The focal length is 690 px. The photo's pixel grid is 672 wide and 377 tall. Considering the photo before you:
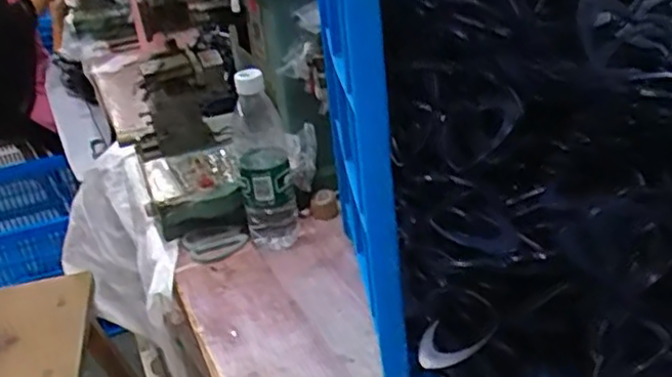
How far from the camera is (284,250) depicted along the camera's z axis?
0.88 m

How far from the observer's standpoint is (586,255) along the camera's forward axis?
0.46 metres

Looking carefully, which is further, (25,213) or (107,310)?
(25,213)

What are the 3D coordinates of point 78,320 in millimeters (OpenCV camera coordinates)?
(-464, 237, 1236)

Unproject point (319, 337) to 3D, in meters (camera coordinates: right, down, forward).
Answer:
(-0.018, 0.158, 0.727)

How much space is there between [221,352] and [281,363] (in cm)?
6.3

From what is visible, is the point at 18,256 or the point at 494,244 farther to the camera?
the point at 18,256

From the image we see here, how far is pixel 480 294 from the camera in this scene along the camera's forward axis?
21.61 inches

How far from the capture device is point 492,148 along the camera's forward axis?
0.51m

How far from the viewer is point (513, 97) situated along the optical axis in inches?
19.43

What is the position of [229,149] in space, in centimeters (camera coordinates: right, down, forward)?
(-15.5, -5.8, 100.4)

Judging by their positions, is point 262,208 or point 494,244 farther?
point 262,208

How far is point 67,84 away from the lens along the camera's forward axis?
2.08m

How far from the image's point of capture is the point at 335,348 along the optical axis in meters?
0.70

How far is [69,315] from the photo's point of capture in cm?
123.1

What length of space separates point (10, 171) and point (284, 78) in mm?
1502

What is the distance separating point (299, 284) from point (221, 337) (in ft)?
0.41

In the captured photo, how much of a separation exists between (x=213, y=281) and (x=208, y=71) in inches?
14.59

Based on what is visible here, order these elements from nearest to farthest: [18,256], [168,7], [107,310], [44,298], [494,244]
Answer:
1. [494,244]
2. [168,7]
3. [44,298]
4. [107,310]
5. [18,256]

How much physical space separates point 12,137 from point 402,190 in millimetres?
1807

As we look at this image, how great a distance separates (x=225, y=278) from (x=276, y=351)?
0.515 feet

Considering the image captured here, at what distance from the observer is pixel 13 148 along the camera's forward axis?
2.15 metres

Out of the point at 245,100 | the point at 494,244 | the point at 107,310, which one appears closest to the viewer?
the point at 494,244
